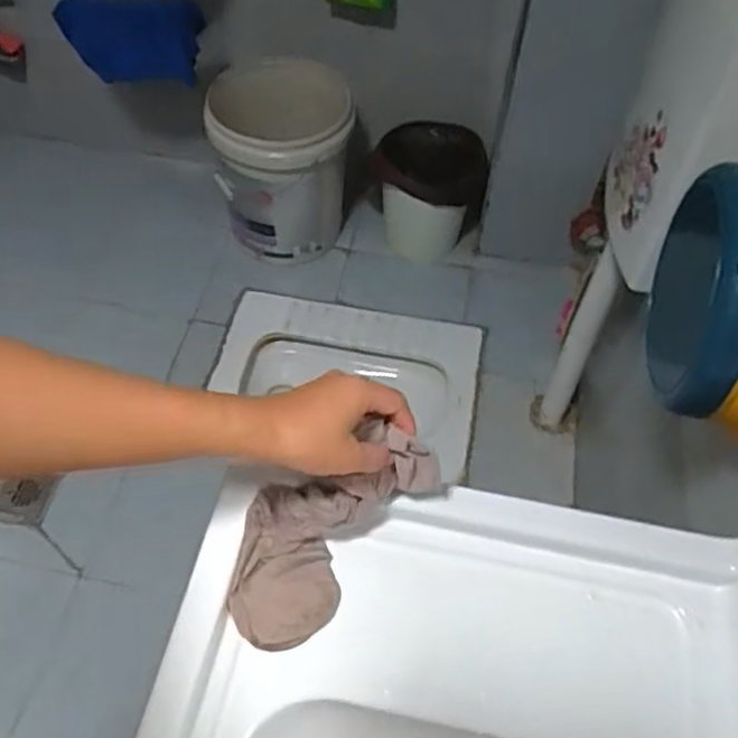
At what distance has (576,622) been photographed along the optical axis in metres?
0.546

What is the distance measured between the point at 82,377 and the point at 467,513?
12.31 inches

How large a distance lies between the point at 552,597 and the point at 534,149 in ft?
4.335

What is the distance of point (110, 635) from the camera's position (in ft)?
4.142

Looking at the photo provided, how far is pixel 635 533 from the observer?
0.570 meters

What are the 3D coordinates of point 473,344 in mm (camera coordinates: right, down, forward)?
(234, -56, 1665)

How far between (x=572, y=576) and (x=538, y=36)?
1.264 meters

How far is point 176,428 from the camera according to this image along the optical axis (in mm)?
419

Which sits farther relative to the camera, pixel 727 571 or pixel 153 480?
pixel 153 480

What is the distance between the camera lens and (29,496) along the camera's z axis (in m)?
1.373

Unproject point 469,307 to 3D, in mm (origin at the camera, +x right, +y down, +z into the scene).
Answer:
(233, -143, 1714)

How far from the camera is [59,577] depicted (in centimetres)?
130.9

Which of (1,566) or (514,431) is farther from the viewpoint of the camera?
(514,431)

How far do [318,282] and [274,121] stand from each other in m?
0.382

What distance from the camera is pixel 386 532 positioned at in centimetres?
57.5

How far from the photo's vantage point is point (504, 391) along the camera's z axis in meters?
1.592

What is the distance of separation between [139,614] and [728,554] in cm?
103.5

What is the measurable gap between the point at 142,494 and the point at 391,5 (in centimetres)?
116.6

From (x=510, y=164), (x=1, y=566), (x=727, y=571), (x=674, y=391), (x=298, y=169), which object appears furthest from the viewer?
(x=510, y=164)

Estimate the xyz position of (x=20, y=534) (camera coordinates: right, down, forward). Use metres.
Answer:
(-0.637, 0.303, 1.341)

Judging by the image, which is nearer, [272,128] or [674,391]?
[674,391]

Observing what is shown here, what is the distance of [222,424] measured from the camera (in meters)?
0.431

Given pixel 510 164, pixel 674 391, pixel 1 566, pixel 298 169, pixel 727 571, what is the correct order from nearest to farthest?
pixel 727 571 → pixel 674 391 → pixel 1 566 → pixel 298 169 → pixel 510 164
